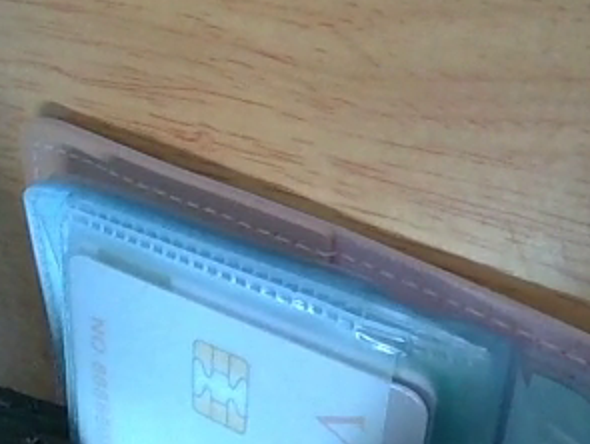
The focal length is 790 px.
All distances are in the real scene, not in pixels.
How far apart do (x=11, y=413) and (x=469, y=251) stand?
8.1cm

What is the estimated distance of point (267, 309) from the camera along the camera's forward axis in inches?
3.69

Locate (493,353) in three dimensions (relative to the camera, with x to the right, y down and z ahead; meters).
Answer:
(0.021, 0.014, 0.082)

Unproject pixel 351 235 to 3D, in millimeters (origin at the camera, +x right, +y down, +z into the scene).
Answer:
(7, 2, 94)

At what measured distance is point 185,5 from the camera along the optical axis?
0.10m

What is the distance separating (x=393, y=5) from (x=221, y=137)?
0.03 m

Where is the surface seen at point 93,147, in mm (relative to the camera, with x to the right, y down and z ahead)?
(-30, -11, 121)

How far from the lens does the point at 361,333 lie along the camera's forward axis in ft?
0.29

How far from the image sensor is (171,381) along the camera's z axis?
10.6 centimetres

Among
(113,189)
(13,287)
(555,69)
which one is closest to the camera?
(555,69)

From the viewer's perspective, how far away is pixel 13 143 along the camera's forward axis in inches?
5.27

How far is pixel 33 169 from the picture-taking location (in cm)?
13.3

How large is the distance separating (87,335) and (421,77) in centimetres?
6.1

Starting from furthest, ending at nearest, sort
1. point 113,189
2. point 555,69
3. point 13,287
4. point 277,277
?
point 13,287 → point 113,189 → point 277,277 → point 555,69

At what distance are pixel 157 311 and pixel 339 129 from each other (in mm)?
34

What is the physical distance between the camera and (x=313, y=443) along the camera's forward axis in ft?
0.30

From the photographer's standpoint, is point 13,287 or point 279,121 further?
point 13,287

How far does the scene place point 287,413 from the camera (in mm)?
94

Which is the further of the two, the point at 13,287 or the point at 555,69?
the point at 13,287

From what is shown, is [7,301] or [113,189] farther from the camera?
[7,301]

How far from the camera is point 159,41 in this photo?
10.6 cm
